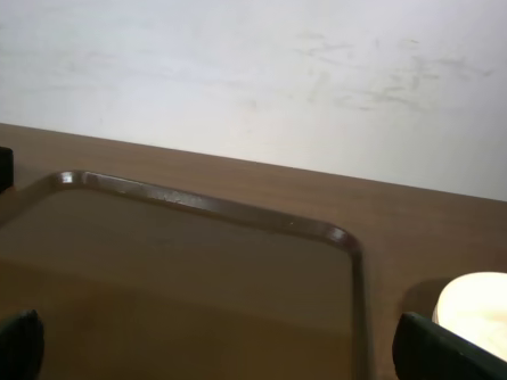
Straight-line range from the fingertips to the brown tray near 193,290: 257 millimetres.
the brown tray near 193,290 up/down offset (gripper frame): Down by 154 millimetres.
